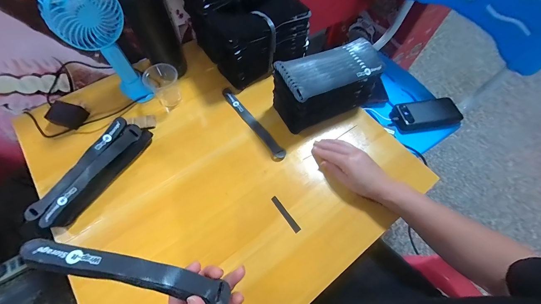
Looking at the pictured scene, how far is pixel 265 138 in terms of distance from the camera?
1.551 feet

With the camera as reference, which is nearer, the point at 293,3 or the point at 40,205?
the point at 40,205

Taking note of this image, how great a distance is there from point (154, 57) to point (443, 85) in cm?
174.8

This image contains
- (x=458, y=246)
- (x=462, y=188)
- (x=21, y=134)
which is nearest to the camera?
(x=458, y=246)

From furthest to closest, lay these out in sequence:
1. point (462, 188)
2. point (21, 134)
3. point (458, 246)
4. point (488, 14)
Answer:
1. point (462, 188)
2. point (488, 14)
3. point (21, 134)
4. point (458, 246)

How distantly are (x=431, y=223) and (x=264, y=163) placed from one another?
0.29 m

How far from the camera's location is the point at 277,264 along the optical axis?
1.249 ft

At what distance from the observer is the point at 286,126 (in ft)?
1.61

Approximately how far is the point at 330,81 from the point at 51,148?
21.85 inches

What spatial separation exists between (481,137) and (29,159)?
195.4 centimetres

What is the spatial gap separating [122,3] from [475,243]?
68.7cm

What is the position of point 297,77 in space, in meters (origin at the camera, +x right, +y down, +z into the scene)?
(0.047, -0.129, 0.408)

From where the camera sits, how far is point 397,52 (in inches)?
43.59

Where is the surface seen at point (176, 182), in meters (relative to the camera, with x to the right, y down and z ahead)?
(-0.171, 0.056, 0.432)

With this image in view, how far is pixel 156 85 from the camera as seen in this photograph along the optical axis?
54.4cm

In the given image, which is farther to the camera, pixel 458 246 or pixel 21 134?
pixel 21 134

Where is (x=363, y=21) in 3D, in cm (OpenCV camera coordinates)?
(46.5, -65.0, 118.4)

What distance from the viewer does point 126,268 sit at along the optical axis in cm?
23.1

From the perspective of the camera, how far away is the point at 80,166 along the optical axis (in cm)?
40.3

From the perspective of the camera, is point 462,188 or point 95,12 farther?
point 462,188

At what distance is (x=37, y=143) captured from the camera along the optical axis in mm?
470

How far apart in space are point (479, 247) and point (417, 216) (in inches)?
3.37

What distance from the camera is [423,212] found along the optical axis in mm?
378
